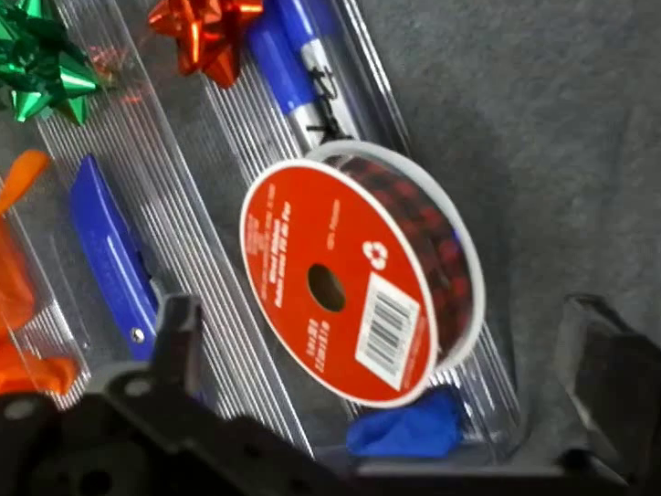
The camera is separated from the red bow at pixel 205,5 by 10.1 in.
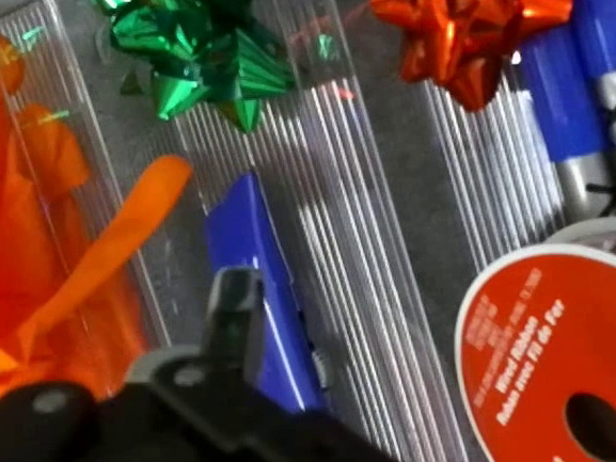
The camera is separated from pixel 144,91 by 9.6 in.
